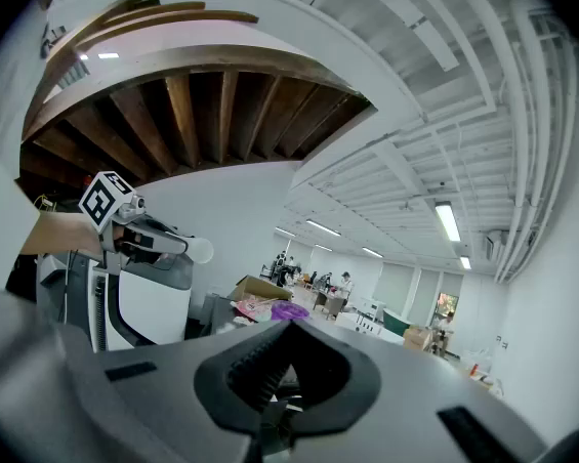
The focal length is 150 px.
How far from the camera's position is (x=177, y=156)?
1237mm

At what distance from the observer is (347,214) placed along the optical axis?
3.478 m

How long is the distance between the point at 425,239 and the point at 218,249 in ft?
13.879

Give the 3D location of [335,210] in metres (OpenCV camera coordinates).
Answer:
(1.036, -0.481, 3.396)

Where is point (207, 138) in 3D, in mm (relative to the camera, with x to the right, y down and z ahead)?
(-704, -810, 1154)

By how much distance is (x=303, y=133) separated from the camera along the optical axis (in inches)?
55.63

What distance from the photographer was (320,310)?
190.91 inches

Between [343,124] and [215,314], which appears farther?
[343,124]

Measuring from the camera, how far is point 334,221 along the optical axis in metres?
4.300

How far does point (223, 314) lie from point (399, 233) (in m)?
4.022

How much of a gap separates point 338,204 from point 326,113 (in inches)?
87.52

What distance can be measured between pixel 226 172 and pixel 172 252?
1.693 meters

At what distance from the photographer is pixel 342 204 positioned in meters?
3.136

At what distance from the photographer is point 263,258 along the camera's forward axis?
6.417 ft

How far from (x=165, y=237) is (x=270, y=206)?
5.824 feet

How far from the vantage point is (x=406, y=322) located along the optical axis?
3.747 m

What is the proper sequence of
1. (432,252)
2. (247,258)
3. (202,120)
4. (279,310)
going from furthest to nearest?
(432,252) > (247,258) > (202,120) > (279,310)

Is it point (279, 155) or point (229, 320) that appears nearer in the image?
point (229, 320)

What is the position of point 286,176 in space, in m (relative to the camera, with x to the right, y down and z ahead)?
(-0.042, -0.738, 2.029)

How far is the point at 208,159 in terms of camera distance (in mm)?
1523

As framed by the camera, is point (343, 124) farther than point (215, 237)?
No

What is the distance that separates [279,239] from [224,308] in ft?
18.839

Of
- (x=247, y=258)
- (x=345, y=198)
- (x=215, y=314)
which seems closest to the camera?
(x=215, y=314)
